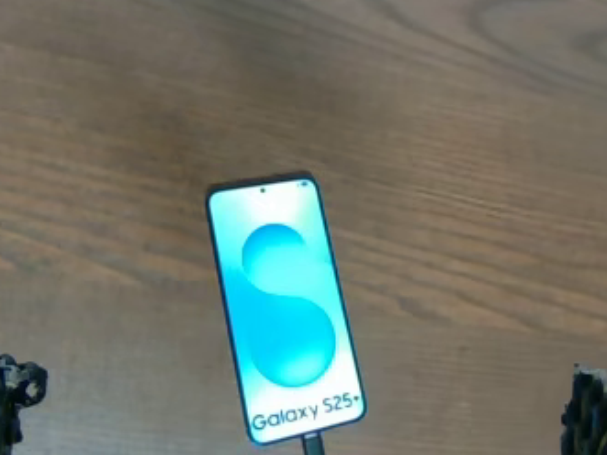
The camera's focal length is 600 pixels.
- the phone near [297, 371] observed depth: 36.6 centimetres
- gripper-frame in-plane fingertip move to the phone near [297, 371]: left: 0.1 centimetres, down: 18.3 centimetres
